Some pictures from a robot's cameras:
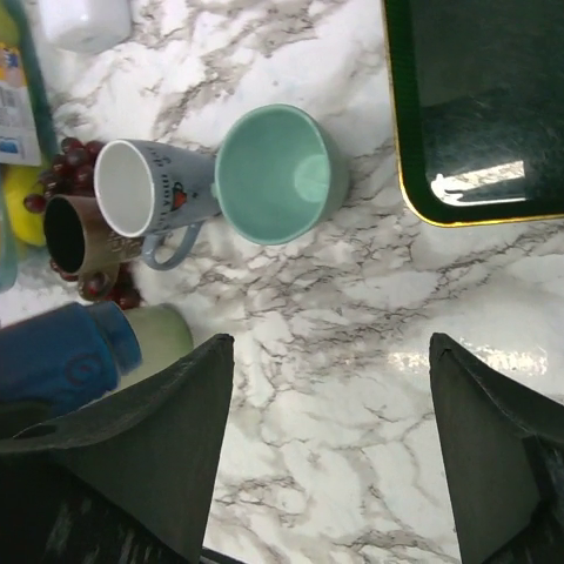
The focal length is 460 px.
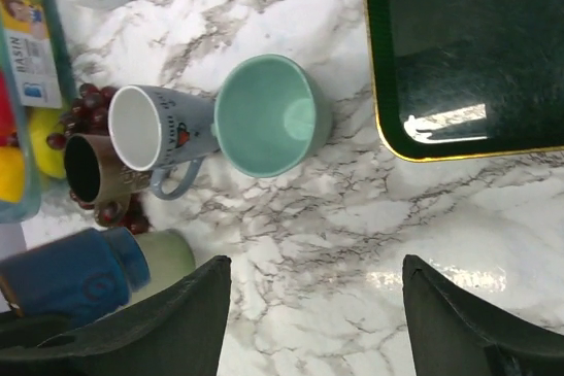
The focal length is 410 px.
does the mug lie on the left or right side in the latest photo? Left.
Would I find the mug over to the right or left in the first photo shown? Left.
